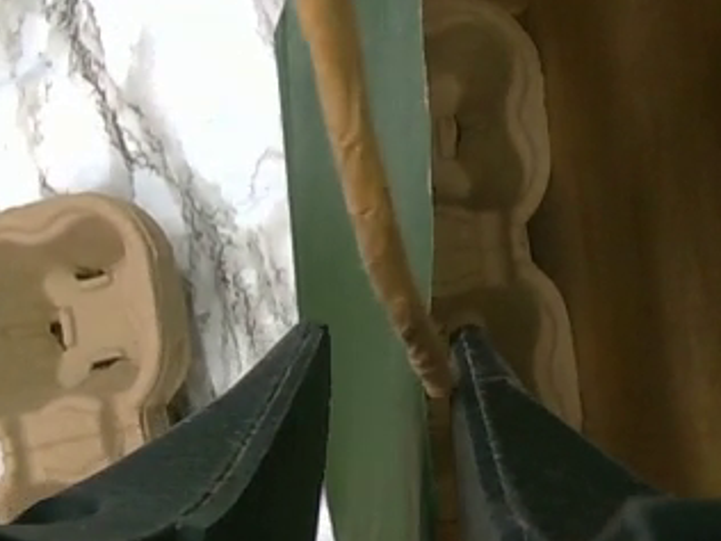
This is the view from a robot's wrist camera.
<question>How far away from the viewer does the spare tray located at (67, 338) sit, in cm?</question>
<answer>44.8</answer>
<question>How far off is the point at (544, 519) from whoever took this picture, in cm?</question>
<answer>7.2</answer>
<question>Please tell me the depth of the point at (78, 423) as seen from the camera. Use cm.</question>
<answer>39.9</answer>
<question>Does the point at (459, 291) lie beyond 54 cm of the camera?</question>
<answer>No</answer>
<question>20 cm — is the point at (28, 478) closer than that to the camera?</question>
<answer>No</answer>
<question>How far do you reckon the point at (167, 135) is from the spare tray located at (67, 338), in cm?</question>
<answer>11.3</answer>
